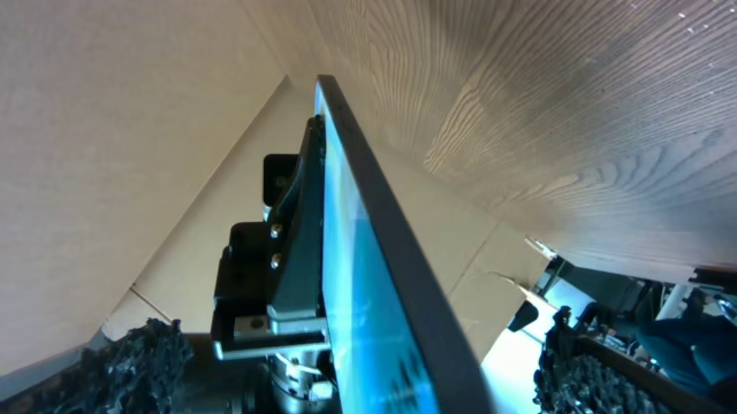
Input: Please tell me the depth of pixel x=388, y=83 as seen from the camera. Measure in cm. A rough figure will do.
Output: 52 cm
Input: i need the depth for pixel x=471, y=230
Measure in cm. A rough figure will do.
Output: 88 cm
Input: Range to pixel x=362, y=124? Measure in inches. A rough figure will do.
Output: 33 in
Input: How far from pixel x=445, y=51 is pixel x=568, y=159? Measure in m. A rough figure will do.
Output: 0.18 m
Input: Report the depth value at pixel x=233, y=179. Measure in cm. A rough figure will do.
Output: 92 cm
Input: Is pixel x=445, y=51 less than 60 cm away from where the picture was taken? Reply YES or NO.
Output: YES
